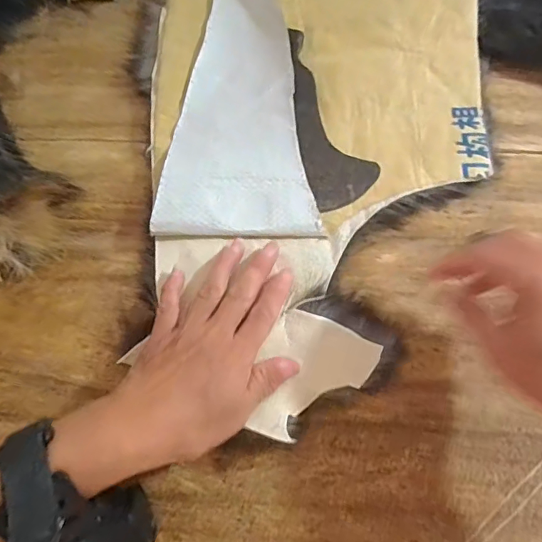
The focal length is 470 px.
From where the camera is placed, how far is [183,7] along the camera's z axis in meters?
0.426

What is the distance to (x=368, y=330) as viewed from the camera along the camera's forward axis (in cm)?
31.8

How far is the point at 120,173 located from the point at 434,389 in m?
0.291

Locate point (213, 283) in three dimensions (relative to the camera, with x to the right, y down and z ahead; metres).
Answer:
(-0.039, 0.008, 0.321)

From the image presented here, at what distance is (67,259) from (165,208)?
85 mm

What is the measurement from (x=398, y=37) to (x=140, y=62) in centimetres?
22.6

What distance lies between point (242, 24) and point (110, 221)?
0.210 metres

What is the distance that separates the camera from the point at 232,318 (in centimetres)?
30.8

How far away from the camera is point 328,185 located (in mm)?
365

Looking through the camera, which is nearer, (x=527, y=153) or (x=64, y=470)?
(x=64, y=470)

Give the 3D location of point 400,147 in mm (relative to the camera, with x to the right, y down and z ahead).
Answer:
(105, -100, 376)

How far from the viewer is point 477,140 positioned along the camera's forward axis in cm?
37.1

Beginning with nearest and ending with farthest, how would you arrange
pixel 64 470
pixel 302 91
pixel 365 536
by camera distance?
pixel 64 470
pixel 365 536
pixel 302 91

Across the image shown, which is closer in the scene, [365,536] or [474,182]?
[365,536]

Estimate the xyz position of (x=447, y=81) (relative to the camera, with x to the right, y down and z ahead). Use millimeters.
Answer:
(148, -159, 389)

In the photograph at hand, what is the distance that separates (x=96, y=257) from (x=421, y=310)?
24.3cm

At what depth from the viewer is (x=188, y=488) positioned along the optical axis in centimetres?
30.1

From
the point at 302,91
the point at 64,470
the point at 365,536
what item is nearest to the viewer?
the point at 64,470

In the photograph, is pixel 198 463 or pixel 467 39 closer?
pixel 198 463

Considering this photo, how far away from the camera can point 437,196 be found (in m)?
0.364

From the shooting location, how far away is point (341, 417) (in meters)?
0.311

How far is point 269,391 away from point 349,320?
0.240 ft

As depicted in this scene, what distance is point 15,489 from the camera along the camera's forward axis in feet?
0.717
